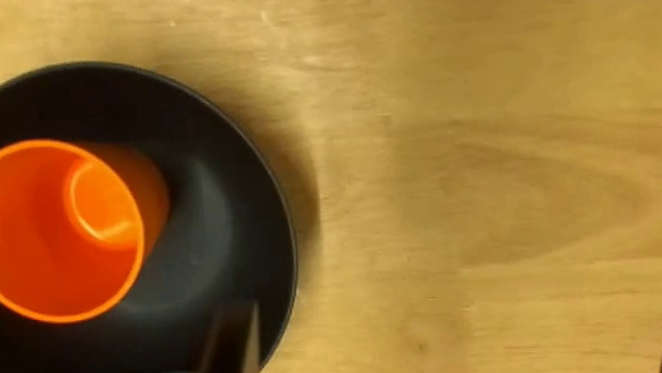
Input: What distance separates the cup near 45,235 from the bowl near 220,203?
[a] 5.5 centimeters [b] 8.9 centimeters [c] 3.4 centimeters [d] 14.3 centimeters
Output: [b]
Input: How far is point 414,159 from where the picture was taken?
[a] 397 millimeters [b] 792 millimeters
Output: [a]
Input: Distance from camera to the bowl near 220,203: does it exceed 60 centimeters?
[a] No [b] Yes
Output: [a]
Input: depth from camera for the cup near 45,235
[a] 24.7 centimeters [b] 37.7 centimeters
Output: [b]
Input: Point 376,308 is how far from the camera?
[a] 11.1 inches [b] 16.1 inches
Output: [b]
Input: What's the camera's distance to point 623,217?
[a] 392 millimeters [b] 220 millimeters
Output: [a]
